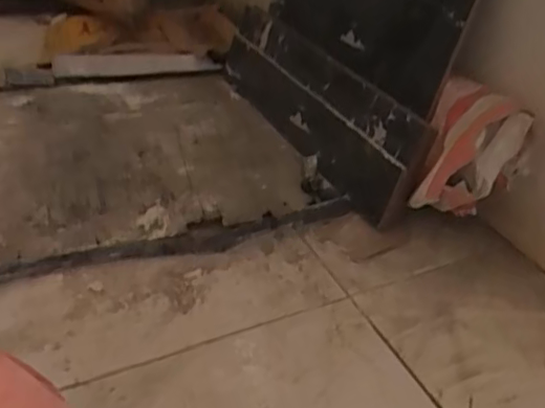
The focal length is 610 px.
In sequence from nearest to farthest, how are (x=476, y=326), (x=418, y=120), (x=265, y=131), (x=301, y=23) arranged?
(x=476, y=326), (x=418, y=120), (x=265, y=131), (x=301, y=23)

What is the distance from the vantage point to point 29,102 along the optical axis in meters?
1.074

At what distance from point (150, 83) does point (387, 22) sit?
1.556ft

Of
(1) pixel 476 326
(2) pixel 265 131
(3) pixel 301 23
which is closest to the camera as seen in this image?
(1) pixel 476 326

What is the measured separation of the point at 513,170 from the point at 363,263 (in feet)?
0.740

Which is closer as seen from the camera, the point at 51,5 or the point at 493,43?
the point at 493,43

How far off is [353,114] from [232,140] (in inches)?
8.67

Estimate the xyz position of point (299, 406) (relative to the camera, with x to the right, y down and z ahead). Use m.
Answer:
(0.028, 0.210, 0.634)

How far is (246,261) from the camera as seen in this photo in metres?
0.822

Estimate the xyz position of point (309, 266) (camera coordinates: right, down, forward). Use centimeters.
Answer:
(5.0, 8.4, 82.3)

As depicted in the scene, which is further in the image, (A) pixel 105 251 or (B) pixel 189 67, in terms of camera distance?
(B) pixel 189 67

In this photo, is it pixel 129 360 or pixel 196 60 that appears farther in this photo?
pixel 196 60

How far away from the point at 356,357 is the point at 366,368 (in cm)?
1.9

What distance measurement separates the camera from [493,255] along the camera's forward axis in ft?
2.784

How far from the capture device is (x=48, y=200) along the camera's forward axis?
89.2 centimetres

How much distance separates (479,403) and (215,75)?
86.3 cm

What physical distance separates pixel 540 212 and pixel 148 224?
526 millimetres

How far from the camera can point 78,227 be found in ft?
2.732

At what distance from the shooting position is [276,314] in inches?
29.18

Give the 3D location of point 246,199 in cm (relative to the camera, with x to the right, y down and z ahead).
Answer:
(-4.0, -0.7, 94.9)

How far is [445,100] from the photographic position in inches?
32.71

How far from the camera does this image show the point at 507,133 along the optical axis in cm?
74.5

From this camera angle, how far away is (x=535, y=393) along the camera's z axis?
644 mm
